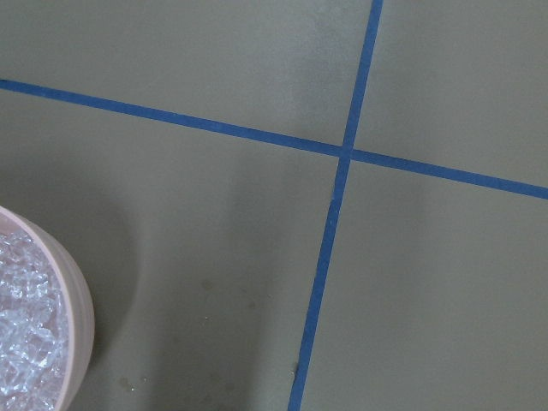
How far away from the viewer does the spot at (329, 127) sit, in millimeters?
I'd say 361mm.
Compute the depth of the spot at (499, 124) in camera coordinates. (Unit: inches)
Maybe 14.0in.
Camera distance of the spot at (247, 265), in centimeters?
34.8cm.
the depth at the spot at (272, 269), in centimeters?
34.6cm, roughly.
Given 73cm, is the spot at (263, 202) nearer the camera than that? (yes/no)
yes
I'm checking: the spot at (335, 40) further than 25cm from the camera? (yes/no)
yes
